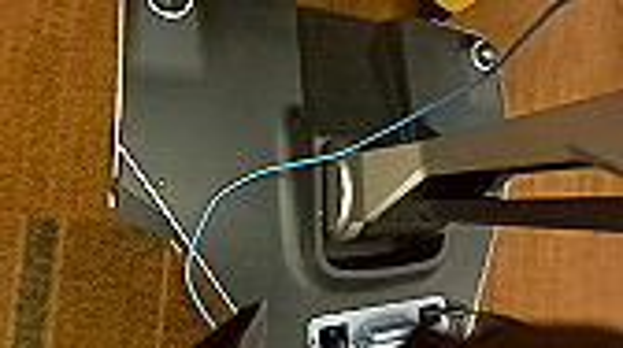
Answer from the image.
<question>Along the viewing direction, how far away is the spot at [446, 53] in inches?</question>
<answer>23.0</answer>
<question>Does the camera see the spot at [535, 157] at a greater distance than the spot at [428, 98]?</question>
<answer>no</answer>
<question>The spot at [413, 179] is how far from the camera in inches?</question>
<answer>12.2</answer>
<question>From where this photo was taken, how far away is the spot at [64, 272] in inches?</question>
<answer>23.3</answer>
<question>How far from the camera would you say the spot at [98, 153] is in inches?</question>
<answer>24.5</answer>
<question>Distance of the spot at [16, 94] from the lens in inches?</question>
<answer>22.9</answer>
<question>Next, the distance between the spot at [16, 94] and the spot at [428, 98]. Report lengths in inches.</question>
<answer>27.6</answer>
